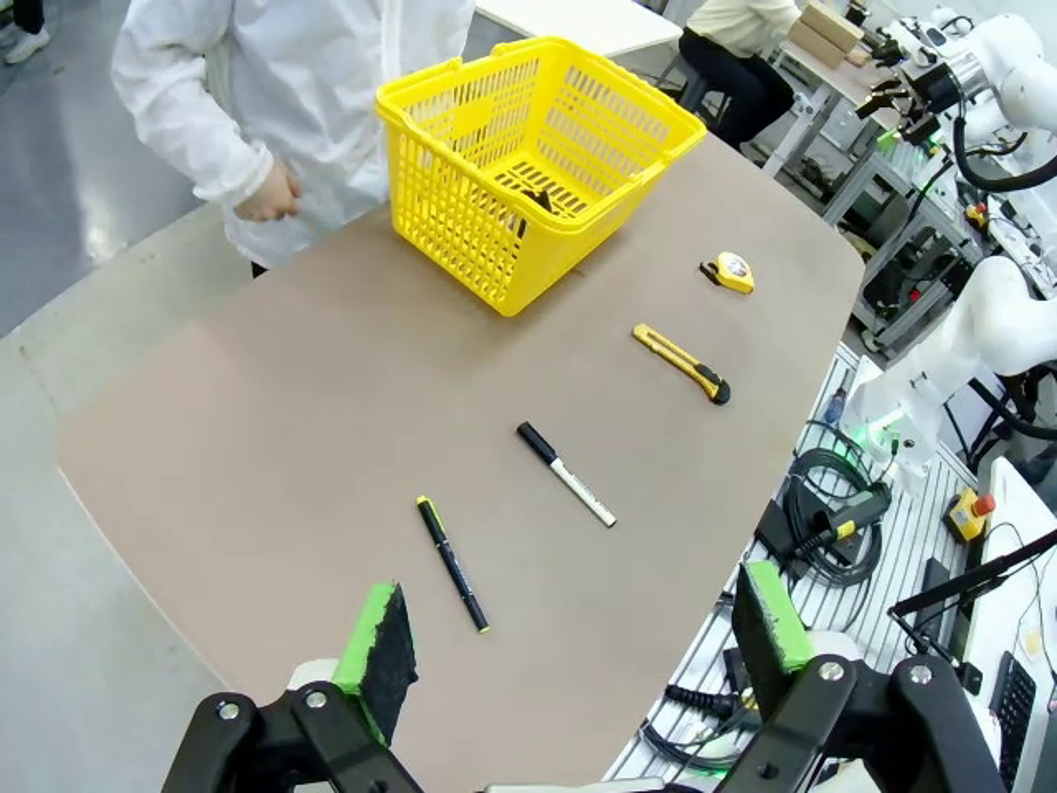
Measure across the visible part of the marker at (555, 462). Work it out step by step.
True span ≈ 13.7 cm
Endpoints: (520, 424), (612, 524)
Span in pixels = √((612 − 520)² + (524 − 424)²) = 136 px
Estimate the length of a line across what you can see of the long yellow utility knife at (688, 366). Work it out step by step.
True span ≈ 14.4 cm
Endpoints: (639, 325), (728, 399)
Span in pixels = √((728 − 639)² + (399 − 325)²) = 116 px
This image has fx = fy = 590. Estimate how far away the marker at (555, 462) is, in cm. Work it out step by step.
Depth = focal length × true span / span in pixels = 590 × 13.7 / 136 = 59.4 cm
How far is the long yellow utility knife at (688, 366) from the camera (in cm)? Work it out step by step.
Depth = focal length × true span / span in pixels = 590 × 14.4 / 116 = 73.2 cm
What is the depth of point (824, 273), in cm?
94.9
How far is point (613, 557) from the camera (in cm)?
57.6
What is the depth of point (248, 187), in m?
0.598
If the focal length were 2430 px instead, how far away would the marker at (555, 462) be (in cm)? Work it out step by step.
Depth = focal length × true span / span in pixels = 2430 × 13.7 / 136 = 244.8 cm
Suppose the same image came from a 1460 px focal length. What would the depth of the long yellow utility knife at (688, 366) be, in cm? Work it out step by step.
Depth = focal length × true span / span in pixels = 1460 × 14.4 / 116 = 181.2 cm
